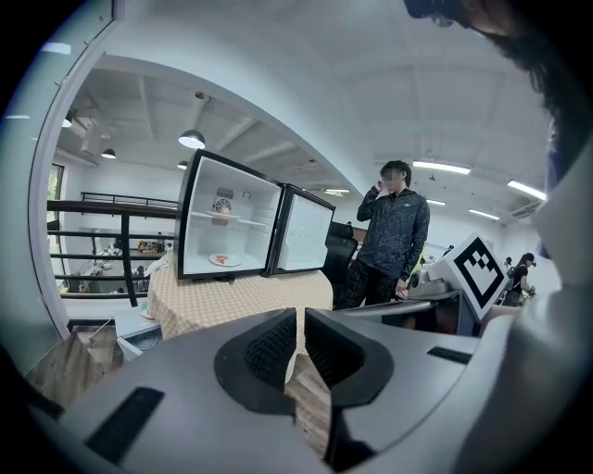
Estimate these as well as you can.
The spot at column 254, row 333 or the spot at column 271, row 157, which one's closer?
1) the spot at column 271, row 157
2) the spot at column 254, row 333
2)
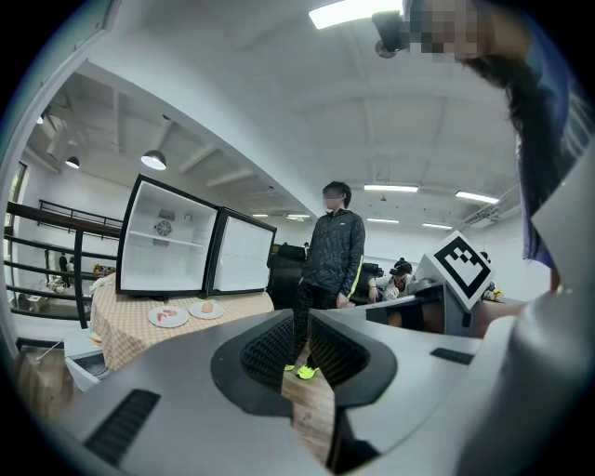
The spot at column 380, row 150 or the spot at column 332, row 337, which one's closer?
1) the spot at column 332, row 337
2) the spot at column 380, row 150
1)
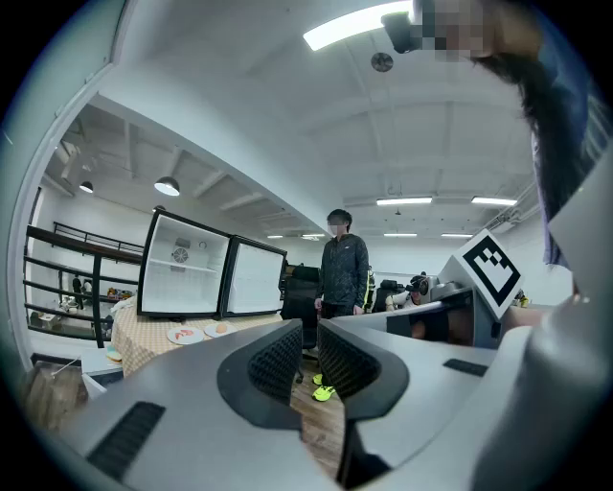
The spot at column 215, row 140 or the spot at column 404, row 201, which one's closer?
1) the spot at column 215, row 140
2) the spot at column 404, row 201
1)
